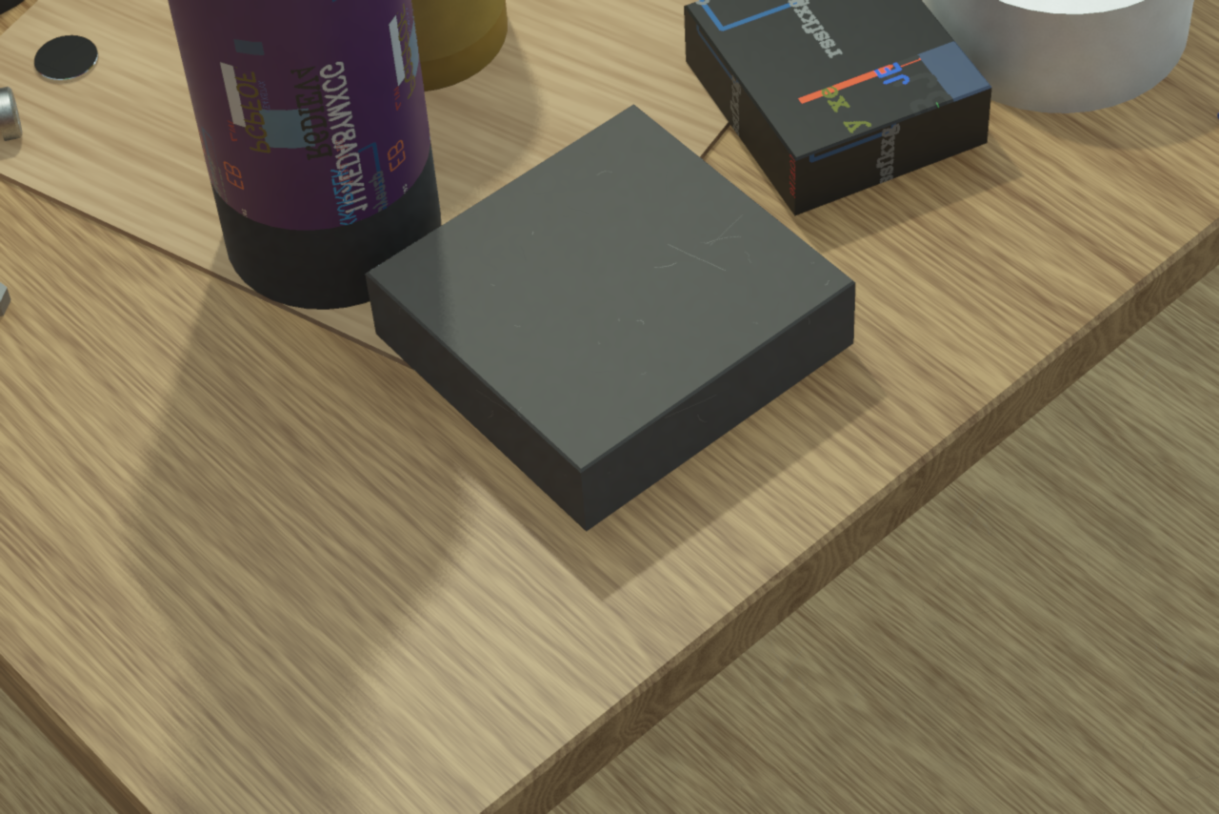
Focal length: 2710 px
<question>Tell me the distance from the viewpoint to the coin at pixel (66, 58).</question>
<answer>1007 mm</answer>
<question>From this vantage point, how far off is the box at pixel (837, 90)?</question>
<answer>939 mm</answer>
<question>Tell me the distance from the viewpoint to the spot at pixel (1121, 395).</question>
<answer>1937 mm</answer>
